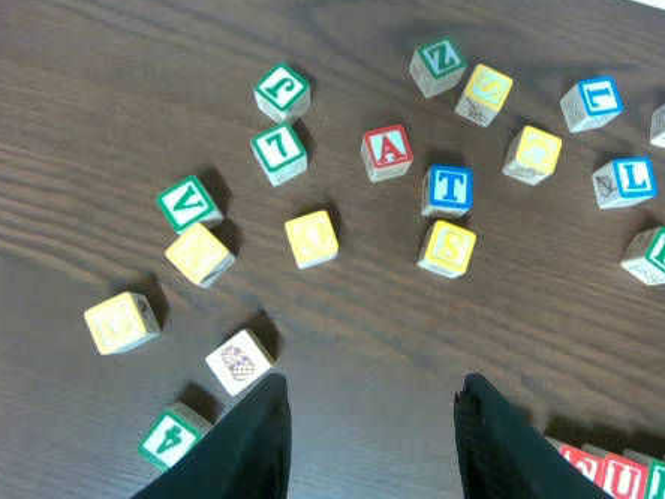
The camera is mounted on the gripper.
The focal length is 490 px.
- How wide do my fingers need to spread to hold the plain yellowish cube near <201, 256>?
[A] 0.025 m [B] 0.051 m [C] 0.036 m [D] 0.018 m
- C
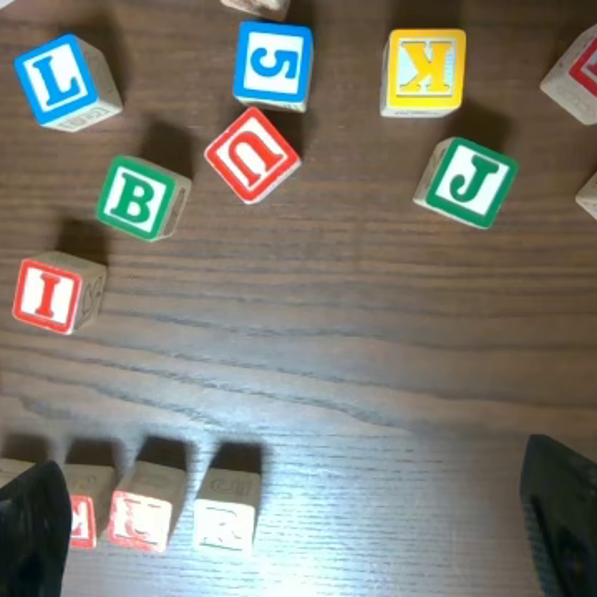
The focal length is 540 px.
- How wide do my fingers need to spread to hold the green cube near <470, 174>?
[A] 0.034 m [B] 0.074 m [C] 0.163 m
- A
